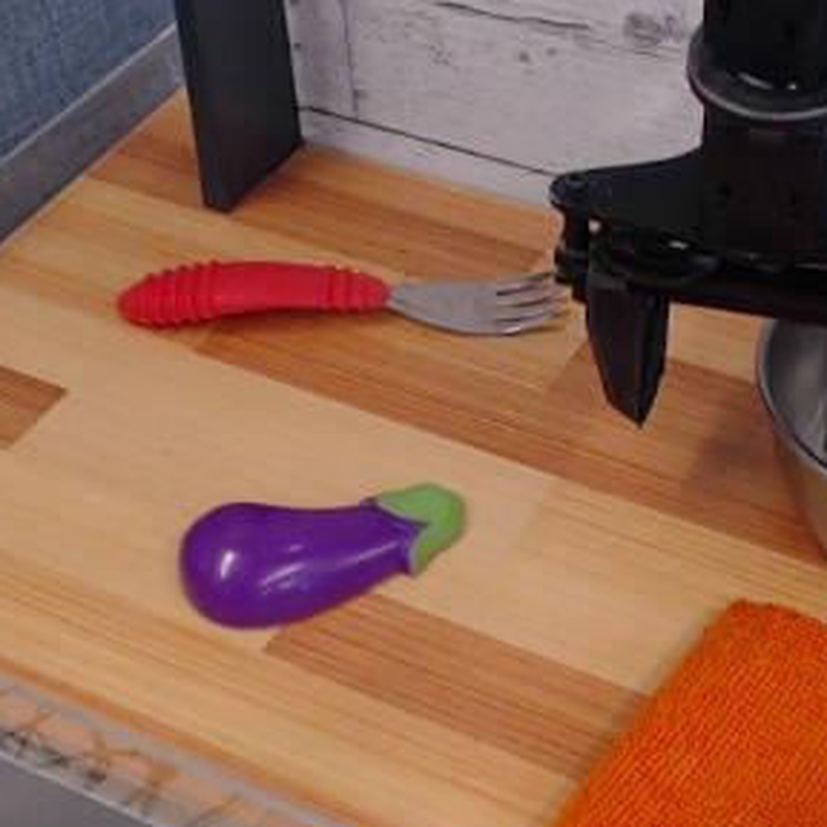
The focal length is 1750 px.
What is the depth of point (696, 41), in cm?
37.9
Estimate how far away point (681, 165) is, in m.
0.42
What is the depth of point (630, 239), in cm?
42.1
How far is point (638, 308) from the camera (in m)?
0.42
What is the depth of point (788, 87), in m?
0.36
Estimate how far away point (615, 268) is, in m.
0.42
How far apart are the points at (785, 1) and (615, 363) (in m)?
0.12
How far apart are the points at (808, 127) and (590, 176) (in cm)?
7.0
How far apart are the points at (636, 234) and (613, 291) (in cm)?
1.5
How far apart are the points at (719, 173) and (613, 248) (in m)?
0.04
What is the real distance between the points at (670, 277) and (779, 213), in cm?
4.0
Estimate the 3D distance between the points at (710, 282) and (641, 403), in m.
0.04
